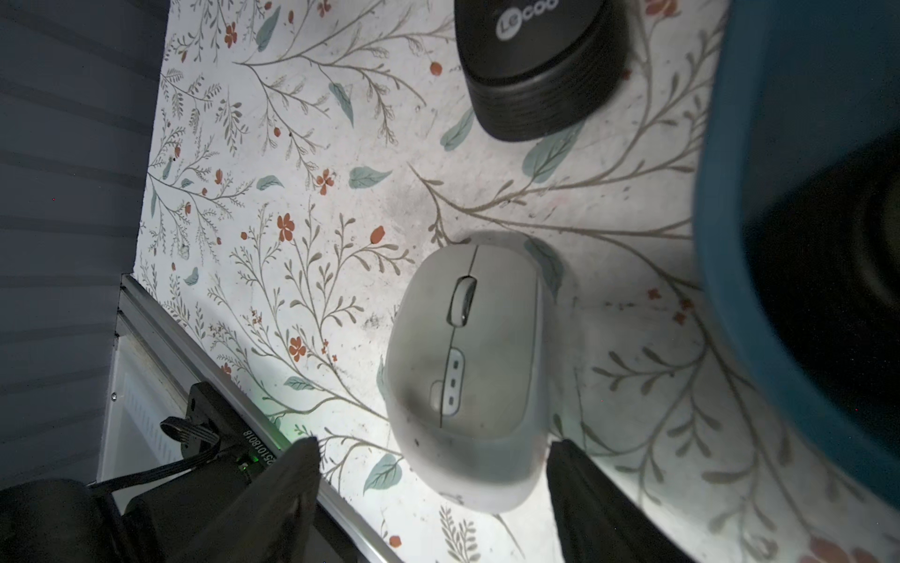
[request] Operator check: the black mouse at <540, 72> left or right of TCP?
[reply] Right.
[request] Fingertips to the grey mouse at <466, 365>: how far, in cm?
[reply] About 2.7cm.
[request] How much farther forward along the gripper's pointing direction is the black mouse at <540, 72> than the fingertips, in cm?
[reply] About 5.9cm.
